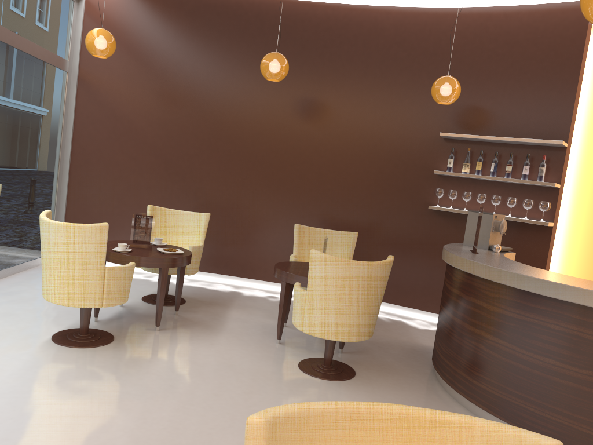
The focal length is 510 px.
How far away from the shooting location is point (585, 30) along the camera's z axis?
5.47 metres

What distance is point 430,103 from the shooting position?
6299mm

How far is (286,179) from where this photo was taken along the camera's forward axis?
6803 millimetres

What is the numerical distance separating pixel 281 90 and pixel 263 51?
0.56 meters

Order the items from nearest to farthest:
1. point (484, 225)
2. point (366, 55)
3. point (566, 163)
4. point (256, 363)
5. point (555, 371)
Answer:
1. point (555, 371)
2. point (256, 363)
3. point (484, 225)
4. point (566, 163)
5. point (366, 55)

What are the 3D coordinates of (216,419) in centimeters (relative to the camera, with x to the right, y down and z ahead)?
(-49, 121, 316)

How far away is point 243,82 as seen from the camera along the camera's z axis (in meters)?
6.77

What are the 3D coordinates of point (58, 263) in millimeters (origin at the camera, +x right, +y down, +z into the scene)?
(-1777, 309, 3830)

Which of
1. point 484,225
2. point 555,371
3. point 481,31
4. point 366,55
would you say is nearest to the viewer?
point 555,371

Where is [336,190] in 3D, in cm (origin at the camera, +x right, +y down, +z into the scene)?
(52, -41, 670)

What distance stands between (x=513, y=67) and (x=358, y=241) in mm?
2741

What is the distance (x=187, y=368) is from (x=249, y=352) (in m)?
0.66

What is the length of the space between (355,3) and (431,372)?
473 cm

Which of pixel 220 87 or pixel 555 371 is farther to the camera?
pixel 220 87

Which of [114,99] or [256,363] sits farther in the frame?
[114,99]

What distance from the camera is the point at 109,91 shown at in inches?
268

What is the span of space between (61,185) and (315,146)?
3.45m

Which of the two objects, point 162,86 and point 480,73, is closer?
point 480,73

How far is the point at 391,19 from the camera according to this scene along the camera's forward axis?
6.41m

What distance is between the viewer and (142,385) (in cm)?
350

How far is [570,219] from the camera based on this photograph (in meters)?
6.24

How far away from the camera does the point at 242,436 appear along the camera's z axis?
3.00 metres

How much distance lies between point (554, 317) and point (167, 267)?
311 centimetres
